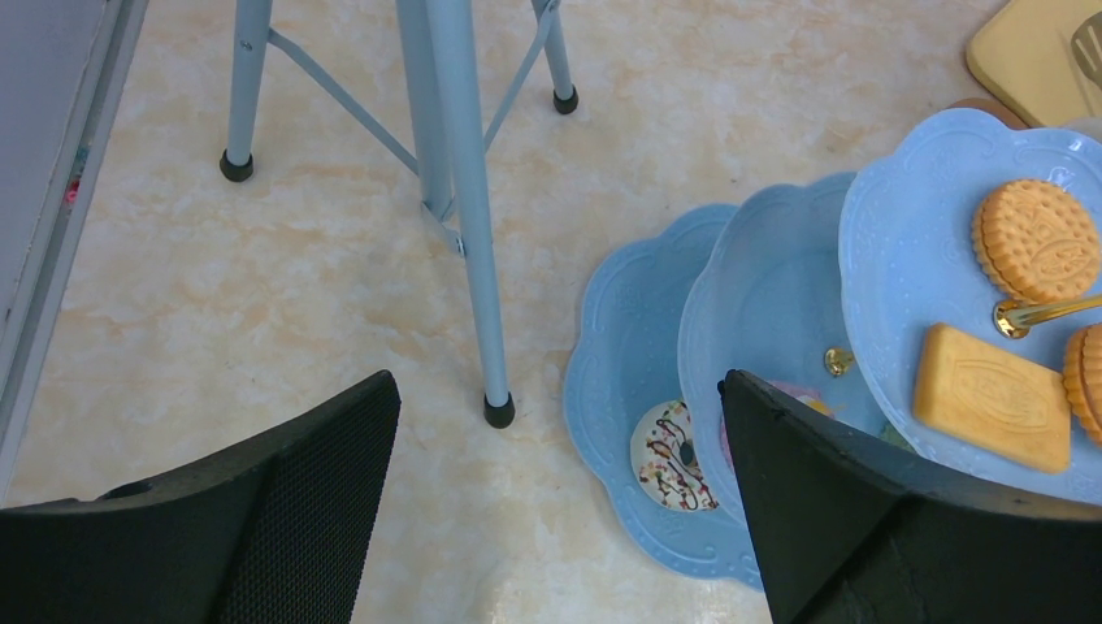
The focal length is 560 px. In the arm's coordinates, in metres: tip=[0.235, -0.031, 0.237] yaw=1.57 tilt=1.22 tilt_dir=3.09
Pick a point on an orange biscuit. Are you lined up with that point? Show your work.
Orange biscuit: at (1035, 234)
Spot straight below the gripper: (506, 460)
Offset right in the picture ≈ 0.173 m
Offset up in the picture ≈ 0.063 m
Picture right, in the arm's axes = (cos(yaw), sin(yaw)) = (cos(1.57), sin(1.57)) = (0.001, 1.000)
Picture up, in the arm's axes = (-sin(yaw), cos(yaw)) = (-1.000, 0.001)
Move = offset right × picture right + offset up × picture up = 0.173 × (0.001, 1.000) + 0.063 × (-1.000, 0.001) = (-0.063, 0.173) m
Goal = tip + move = (0.235, -0.031) + (-0.063, 0.173) = (0.172, 0.142) m
Distance to move = √((-0.063)² + 0.173²) = 0.184 m
Lined up (within 0.02 m)? 0.184 ≥ 0.02, so no
